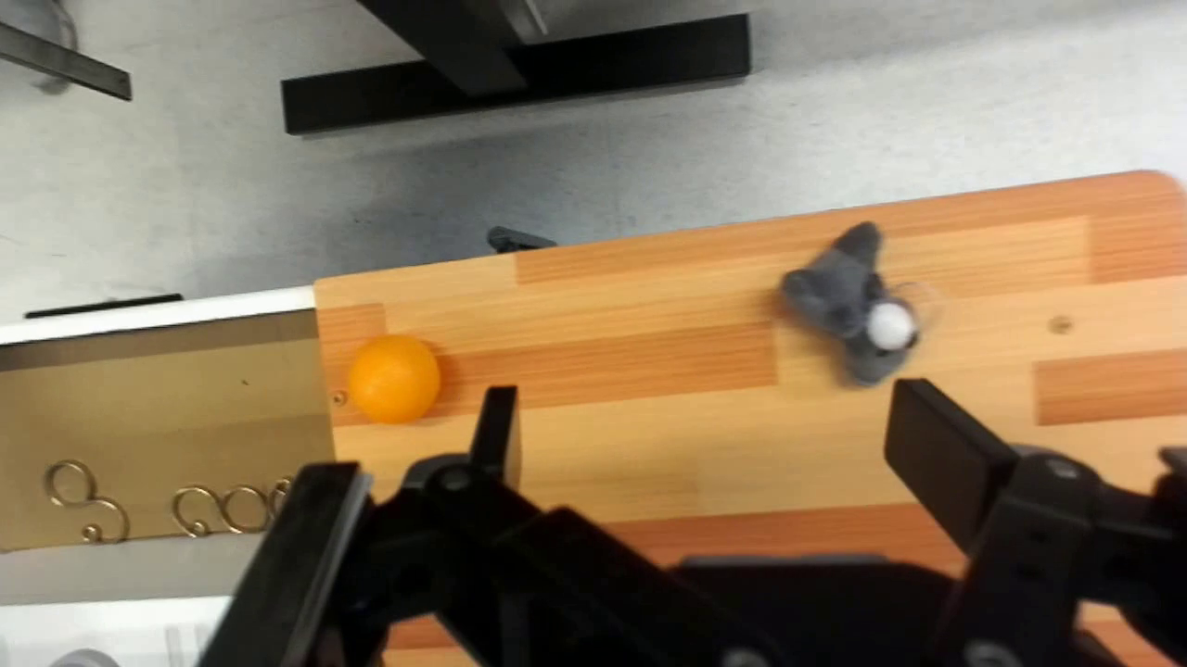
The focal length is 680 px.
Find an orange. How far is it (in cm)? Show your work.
Location: (393, 387)
Edges: (349, 379), (440, 379)
Apparent size = 440 - 349 = 91 px
Real size ≈ 4.3 cm
Distance = focal length * real size / apparent size = 680 * 4.3 / 91 = 32.1 cm
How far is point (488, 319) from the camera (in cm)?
33.3
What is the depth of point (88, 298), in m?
0.963
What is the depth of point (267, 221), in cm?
91.7
